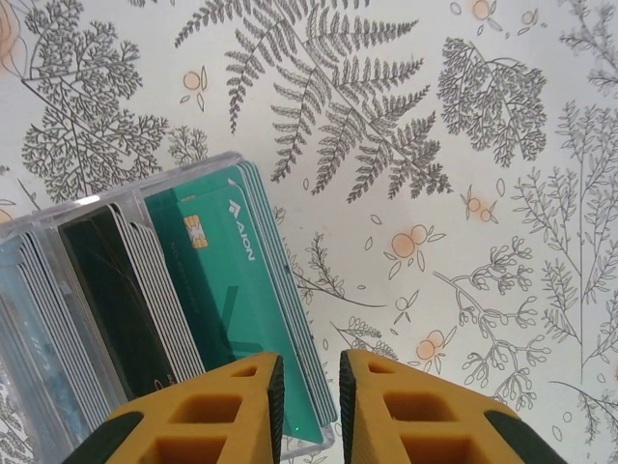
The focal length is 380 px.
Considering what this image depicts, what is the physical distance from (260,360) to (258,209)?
0.04 m

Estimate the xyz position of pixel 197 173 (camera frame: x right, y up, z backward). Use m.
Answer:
(-0.035, 0.018, -0.117)

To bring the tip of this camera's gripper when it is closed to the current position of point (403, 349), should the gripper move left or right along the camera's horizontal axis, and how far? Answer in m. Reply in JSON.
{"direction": "right", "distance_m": 0.048}

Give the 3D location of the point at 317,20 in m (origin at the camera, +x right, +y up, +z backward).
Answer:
(0.003, 0.096, -0.173)

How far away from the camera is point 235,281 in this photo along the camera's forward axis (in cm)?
12.1

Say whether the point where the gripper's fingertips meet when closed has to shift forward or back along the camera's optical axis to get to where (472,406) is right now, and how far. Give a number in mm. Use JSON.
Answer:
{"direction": "back", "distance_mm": 29}

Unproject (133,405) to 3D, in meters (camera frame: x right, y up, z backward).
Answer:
(-0.031, -0.031, -0.066)

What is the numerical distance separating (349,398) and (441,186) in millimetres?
142

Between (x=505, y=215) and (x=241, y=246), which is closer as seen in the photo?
(x=241, y=246)

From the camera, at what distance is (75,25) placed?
0.16 metres

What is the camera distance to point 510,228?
0.20 metres

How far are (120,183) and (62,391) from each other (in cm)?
8.5

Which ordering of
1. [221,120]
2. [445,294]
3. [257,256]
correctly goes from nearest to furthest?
[257,256] < [221,120] < [445,294]

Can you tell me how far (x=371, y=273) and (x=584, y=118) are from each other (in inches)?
5.62

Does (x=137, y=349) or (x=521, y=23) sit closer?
(x=137, y=349)

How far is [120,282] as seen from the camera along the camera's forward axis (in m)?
0.12

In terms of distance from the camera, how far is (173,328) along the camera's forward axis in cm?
11.7

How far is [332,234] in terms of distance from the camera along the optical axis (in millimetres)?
186

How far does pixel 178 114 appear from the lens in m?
0.17

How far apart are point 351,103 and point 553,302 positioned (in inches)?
6.19

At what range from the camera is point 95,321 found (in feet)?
0.41

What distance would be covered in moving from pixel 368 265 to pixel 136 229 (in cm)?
11.3

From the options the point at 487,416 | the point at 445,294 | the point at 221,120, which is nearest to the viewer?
the point at 487,416

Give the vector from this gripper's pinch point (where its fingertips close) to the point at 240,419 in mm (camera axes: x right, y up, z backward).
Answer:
(-12, 3, 31)

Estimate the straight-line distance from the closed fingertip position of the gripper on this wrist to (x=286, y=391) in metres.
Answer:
0.04

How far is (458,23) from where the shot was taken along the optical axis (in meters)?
0.18

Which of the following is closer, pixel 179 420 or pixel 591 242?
pixel 179 420
